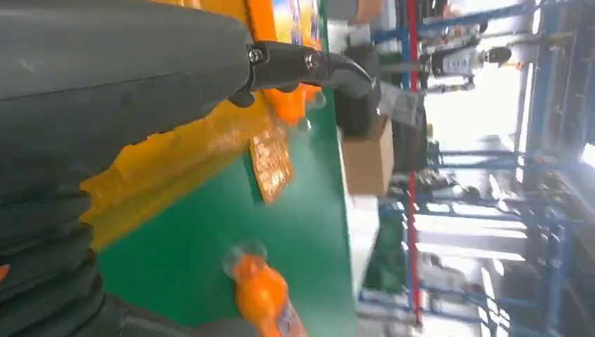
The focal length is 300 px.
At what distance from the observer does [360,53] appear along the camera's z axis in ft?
2.826

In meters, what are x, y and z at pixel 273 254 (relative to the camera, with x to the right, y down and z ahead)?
(-0.053, 0.159, 0.564)

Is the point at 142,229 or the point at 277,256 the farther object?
the point at 277,256

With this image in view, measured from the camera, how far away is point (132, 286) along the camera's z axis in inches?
11.67

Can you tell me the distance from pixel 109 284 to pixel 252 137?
0.924 ft

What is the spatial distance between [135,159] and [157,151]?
2.8cm

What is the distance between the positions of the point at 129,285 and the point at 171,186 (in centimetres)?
10.9

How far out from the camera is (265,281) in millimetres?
422

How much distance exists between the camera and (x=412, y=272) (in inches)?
89.08

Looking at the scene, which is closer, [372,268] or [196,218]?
[196,218]

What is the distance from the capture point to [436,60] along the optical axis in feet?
9.064

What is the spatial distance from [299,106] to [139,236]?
303 mm

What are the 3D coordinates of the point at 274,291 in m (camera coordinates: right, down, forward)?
(-0.039, 0.173, 0.427)

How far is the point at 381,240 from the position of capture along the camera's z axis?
2.219 metres

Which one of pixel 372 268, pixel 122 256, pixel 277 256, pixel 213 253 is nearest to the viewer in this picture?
pixel 122 256

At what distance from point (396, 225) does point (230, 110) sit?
206.1 cm

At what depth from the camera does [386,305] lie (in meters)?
2.217

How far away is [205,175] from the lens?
39.2 centimetres

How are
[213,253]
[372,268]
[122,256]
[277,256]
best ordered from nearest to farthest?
[122,256]
[213,253]
[277,256]
[372,268]

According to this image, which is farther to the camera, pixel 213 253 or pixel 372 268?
pixel 372 268

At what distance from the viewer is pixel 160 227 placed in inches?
12.94

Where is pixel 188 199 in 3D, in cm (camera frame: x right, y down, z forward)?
(-13.9, 3.6, 36.6)

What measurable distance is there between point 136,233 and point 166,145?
3.84 inches
